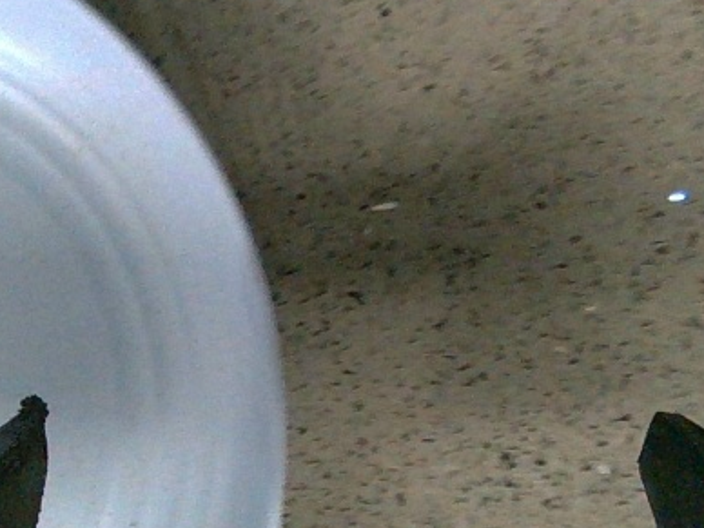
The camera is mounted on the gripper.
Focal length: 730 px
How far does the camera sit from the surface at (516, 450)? ~17 centimetres.
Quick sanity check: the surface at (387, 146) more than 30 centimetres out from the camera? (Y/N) N.
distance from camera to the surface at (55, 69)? ~14 centimetres.
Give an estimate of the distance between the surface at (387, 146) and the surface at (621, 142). ~6 centimetres.
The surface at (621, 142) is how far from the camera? ~18 centimetres.
